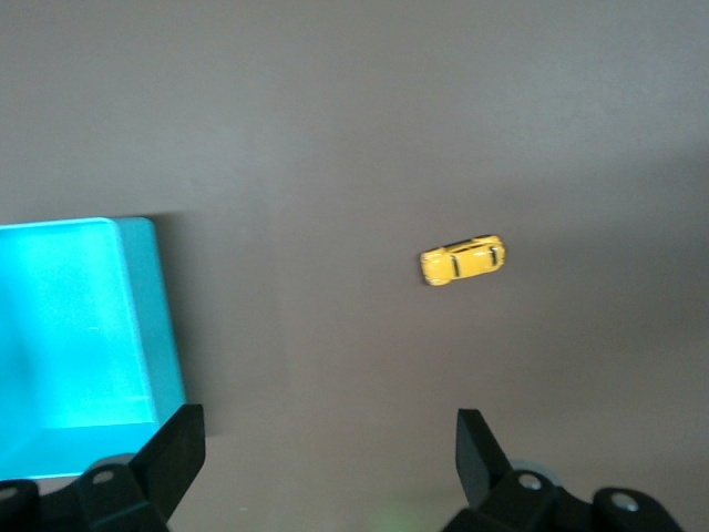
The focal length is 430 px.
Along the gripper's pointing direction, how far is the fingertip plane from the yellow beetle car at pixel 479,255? The yellow beetle car at pixel 479,255: 38.4cm.
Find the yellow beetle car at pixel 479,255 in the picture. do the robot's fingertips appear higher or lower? In the picture, the robot's fingertips appear lower than the yellow beetle car at pixel 479,255.
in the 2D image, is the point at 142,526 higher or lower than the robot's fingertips The point at 142,526 is lower in the 2D image.
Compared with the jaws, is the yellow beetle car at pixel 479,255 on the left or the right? Right!
